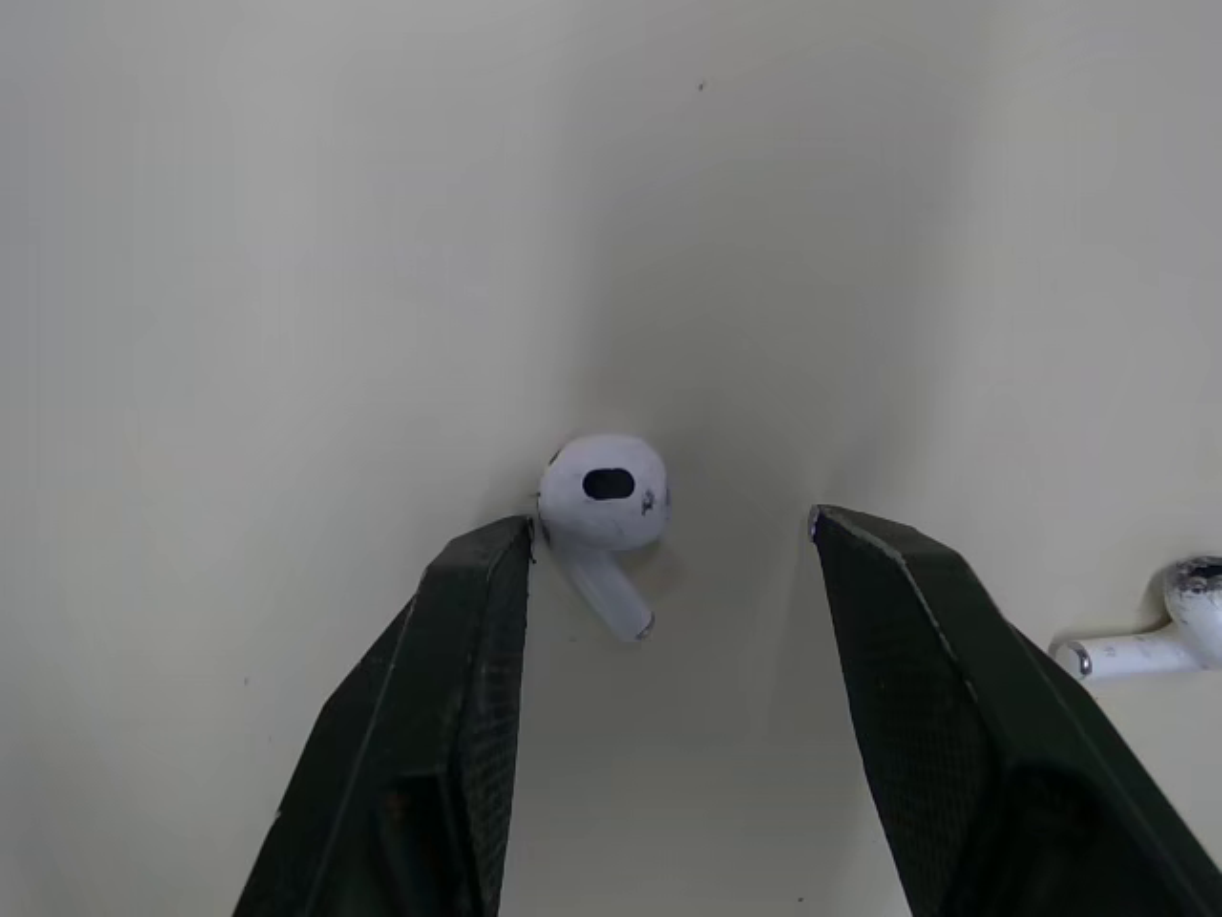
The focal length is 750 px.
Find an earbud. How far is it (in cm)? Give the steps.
Position in the image: (606, 488)
Edge pixels: (596, 611), (609, 436)
Apparent span = √((609 − 596)² + (611 − 436)²) = 175 px
True span ≈ 2.5 cm
Depth = focal length × true span / apparent span = 750 × 2.5 / 175 = 10.7 cm
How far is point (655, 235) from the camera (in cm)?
9.4
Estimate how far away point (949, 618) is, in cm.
6.9
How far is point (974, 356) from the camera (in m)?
0.102
